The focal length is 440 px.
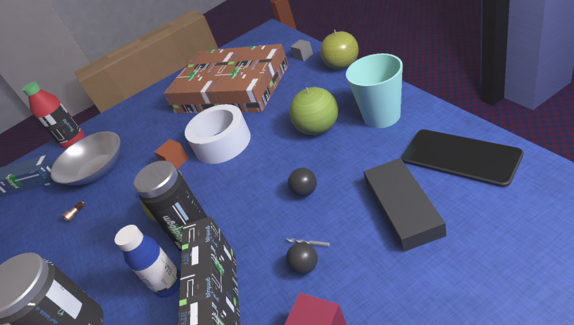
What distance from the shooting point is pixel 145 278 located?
0.557m

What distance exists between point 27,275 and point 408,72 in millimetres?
2191

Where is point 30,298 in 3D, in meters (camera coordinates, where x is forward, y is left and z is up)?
(0.486, 0.285, -0.151)

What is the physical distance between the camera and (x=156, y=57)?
97.41 inches

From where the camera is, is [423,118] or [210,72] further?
[210,72]

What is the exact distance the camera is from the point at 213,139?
2.410ft

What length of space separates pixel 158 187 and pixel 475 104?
72.72 inches

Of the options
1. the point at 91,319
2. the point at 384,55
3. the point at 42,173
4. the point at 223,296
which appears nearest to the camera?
the point at 223,296

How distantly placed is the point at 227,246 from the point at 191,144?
0.244 meters

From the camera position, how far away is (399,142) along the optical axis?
0.675 metres

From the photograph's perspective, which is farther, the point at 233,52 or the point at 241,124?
the point at 233,52

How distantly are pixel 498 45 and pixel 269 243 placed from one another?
1611 millimetres

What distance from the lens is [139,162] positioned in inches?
32.82

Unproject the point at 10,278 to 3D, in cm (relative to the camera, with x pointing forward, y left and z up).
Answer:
(50.4, 31.8, -13.3)

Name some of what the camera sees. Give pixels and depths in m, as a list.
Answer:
- bottle (148, 261): 0.540 m
- ball (302, 258): 0.527 m
- bolt (72, 212): 0.759 m

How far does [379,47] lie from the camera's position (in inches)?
103.74

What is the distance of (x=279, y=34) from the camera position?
1.057m

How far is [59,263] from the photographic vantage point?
694 mm
